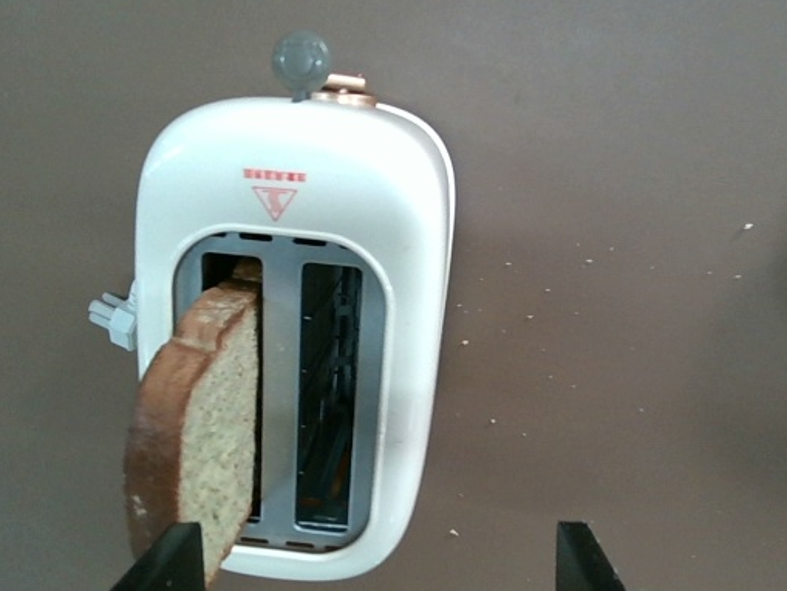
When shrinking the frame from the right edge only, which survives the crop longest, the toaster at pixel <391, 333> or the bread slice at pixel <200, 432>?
The bread slice.
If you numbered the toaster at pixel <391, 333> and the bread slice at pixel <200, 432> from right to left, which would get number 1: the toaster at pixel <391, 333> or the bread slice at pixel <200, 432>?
The toaster.
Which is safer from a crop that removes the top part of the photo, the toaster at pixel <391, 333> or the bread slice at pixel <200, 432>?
The bread slice.
